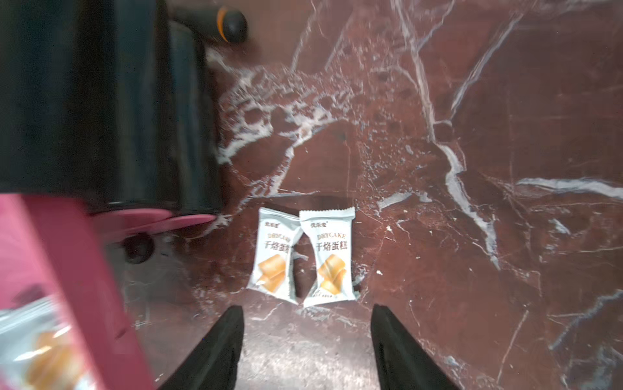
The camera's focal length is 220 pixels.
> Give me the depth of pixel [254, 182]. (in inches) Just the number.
9.8
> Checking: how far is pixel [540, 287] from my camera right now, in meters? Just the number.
0.181
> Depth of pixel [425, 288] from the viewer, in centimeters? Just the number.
19.8
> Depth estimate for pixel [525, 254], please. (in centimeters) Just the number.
18.7
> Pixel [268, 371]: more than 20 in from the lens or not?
no
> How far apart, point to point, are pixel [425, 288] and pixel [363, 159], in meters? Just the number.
0.127
